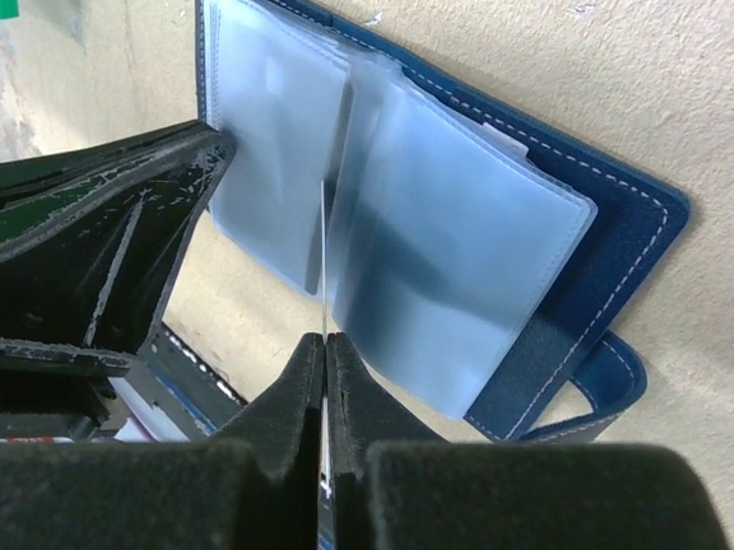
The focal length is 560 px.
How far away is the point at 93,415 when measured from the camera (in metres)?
0.165

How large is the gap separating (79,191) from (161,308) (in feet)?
0.164

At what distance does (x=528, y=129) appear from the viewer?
5.05 inches

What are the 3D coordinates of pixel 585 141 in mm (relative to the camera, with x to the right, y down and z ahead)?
(48, -29, 125)

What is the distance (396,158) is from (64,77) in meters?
0.239

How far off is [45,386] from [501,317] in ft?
0.449

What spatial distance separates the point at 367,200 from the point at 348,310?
4.3 centimetres

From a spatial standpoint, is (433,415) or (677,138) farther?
(433,415)

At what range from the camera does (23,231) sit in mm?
136

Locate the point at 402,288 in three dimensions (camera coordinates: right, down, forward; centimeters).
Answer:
(1.0, 0.4, 16.5)

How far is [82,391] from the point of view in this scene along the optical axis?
168 mm

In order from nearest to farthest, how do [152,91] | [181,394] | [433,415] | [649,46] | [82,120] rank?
[649,46] → [433,415] → [152,91] → [82,120] → [181,394]

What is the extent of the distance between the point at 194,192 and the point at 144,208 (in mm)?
18

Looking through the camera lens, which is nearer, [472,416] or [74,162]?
[74,162]

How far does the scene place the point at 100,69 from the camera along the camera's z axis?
26.0cm

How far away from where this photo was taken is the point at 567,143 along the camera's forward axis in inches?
4.92

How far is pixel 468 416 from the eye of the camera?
0.601 feet

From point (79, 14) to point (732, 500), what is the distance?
12.08 inches

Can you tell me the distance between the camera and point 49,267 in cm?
15.3

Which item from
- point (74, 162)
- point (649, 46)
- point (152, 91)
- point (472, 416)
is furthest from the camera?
point (152, 91)

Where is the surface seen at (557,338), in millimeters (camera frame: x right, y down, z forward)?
(49, 16, 147)

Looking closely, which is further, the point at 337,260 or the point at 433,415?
the point at 433,415

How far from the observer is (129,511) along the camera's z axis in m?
0.031
